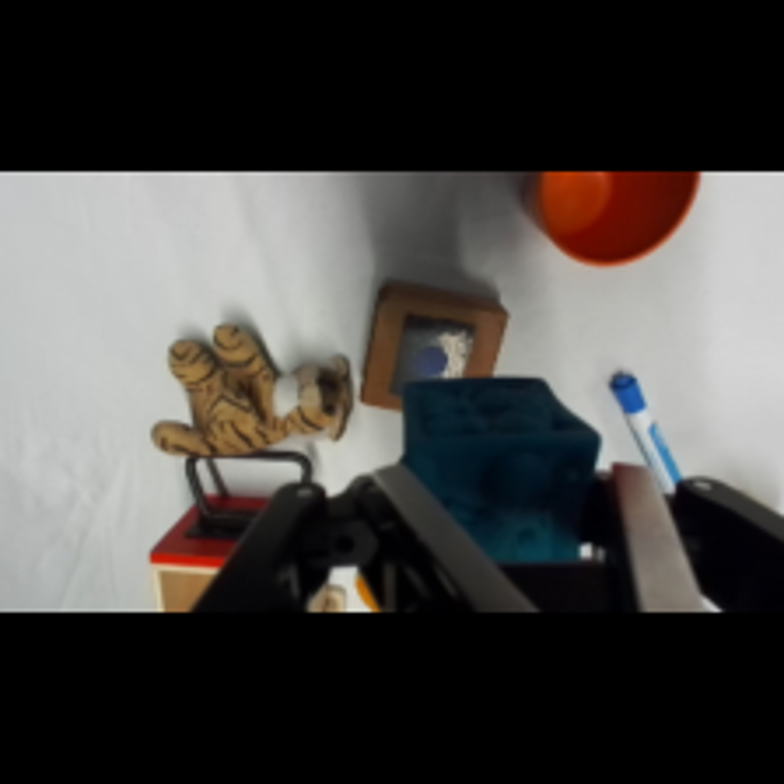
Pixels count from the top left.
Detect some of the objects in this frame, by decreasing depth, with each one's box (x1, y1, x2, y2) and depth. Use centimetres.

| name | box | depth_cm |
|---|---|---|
| blue white marker | [612, 374, 682, 494] | 32.0 |
| tiger plush toy | [154, 326, 354, 458] | 28.6 |
| brown wooden box | [360, 284, 508, 410] | 28.2 |
| orange bowl | [536, 172, 700, 266] | 27.0 |

